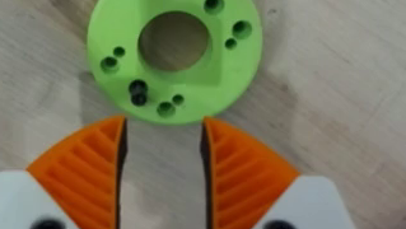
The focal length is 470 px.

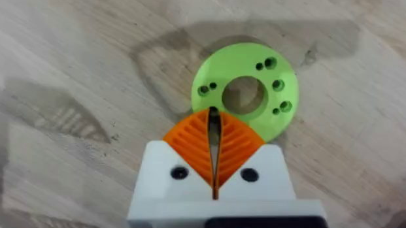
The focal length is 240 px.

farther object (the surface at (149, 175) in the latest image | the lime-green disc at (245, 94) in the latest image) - The lime-green disc at (245, 94) in the latest image.
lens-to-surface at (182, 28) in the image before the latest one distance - 9.6 inches.
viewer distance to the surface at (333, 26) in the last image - 7.7 inches.
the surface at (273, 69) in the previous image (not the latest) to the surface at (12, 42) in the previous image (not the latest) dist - 5.6 inches.
